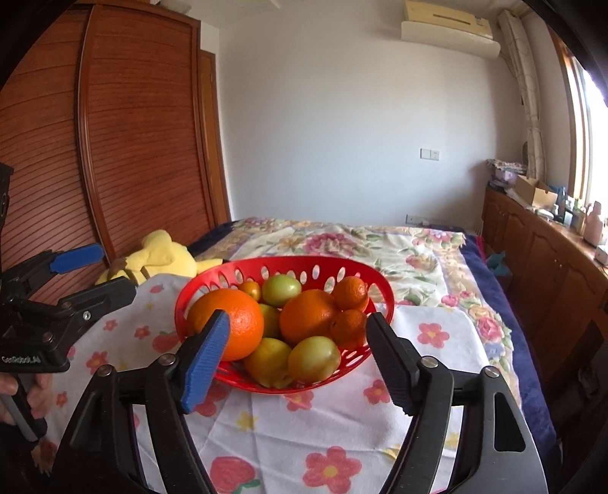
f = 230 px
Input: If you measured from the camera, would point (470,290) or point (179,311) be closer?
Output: point (179,311)
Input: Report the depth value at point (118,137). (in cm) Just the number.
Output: 65.1
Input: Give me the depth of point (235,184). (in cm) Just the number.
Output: 230.3
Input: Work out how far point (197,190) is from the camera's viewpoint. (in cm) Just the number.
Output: 119.7
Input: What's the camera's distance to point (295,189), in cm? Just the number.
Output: 213.9
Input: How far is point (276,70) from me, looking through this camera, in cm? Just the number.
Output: 162.9
